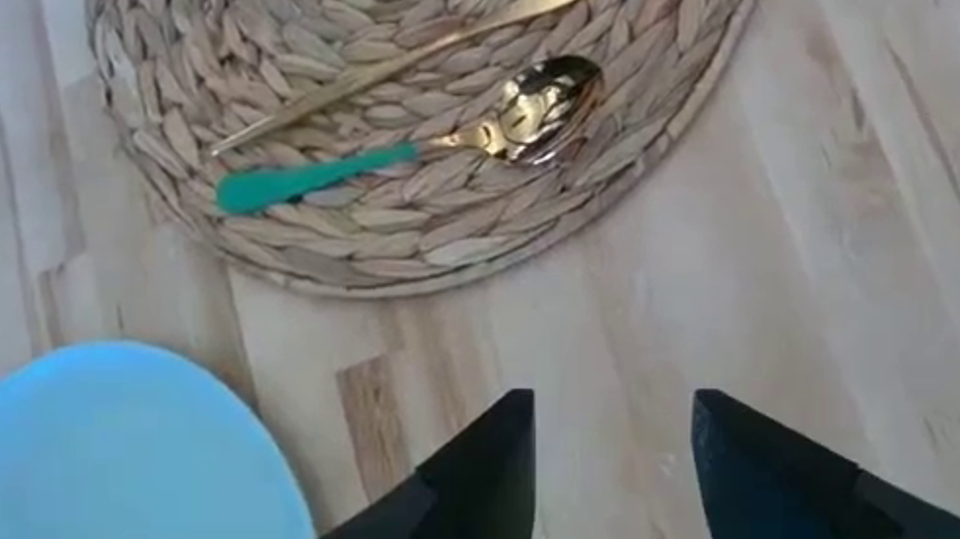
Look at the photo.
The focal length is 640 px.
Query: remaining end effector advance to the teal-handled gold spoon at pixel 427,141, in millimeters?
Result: That'd be 207 mm.
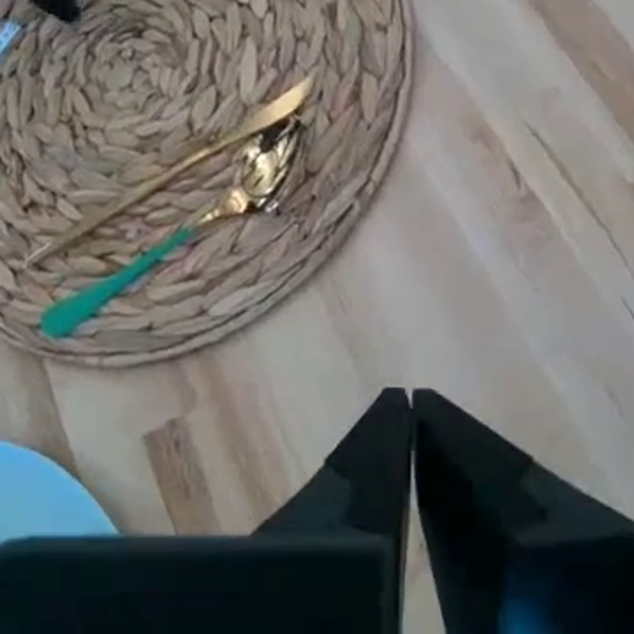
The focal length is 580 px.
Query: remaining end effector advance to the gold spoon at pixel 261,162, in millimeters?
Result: That'd be 256 mm.
